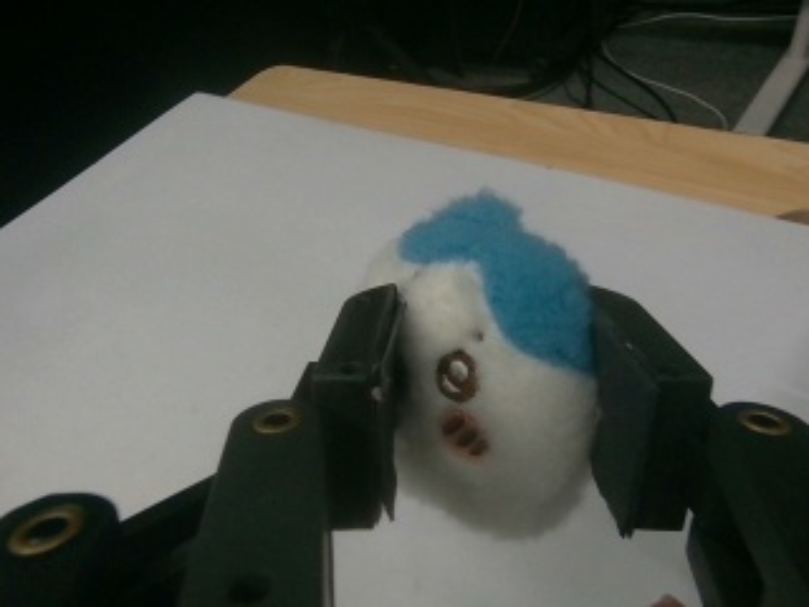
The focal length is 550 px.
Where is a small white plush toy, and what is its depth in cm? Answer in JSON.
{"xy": [496, 408], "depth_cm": 9.1}
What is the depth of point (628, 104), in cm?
146.7
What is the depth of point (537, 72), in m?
1.579
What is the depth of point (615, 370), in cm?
8.4
